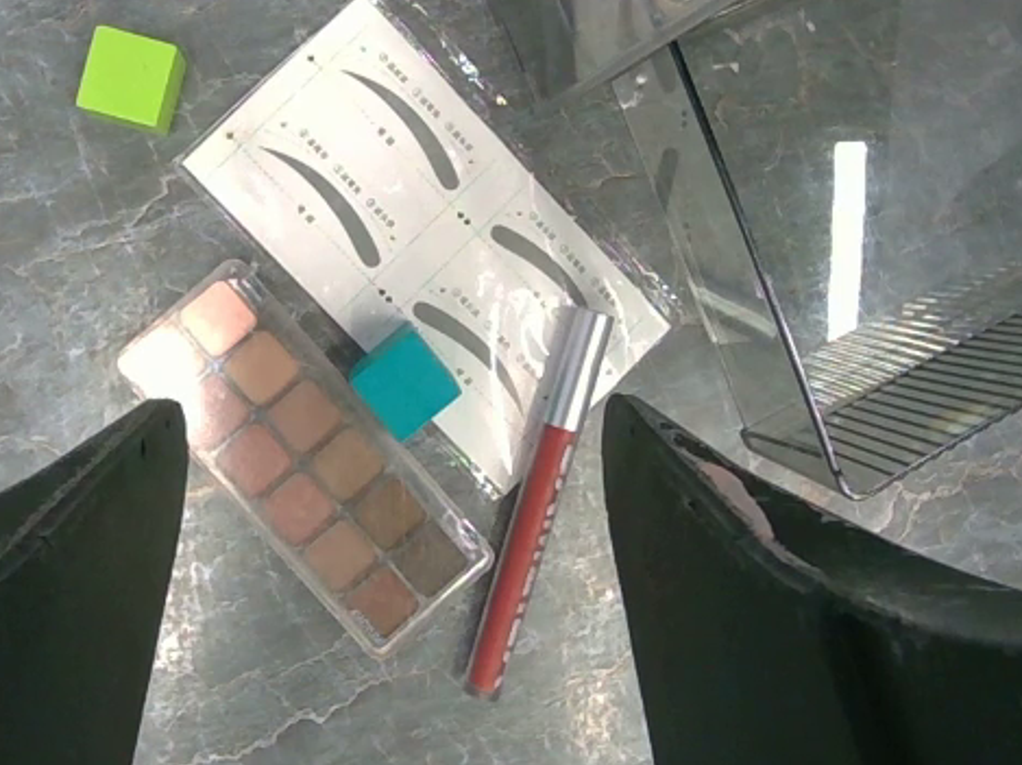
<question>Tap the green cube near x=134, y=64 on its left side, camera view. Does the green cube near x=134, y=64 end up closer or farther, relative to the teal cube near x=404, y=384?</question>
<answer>closer</answer>
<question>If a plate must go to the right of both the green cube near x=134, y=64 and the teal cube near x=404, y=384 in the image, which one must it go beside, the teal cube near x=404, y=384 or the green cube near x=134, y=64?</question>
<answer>the teal cube</answer>
